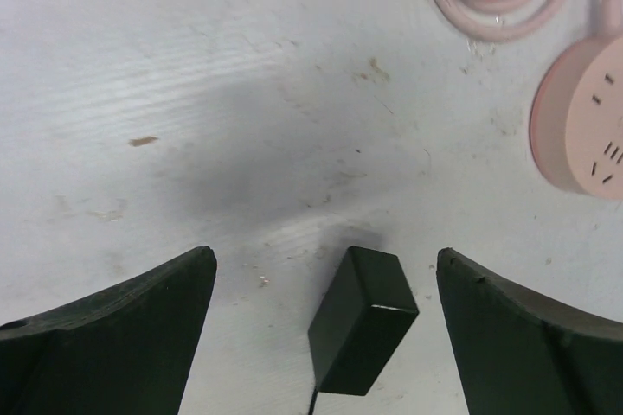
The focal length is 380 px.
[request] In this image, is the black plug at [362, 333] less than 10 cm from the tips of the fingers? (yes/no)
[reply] yes
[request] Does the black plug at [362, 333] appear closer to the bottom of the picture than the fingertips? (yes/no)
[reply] yes
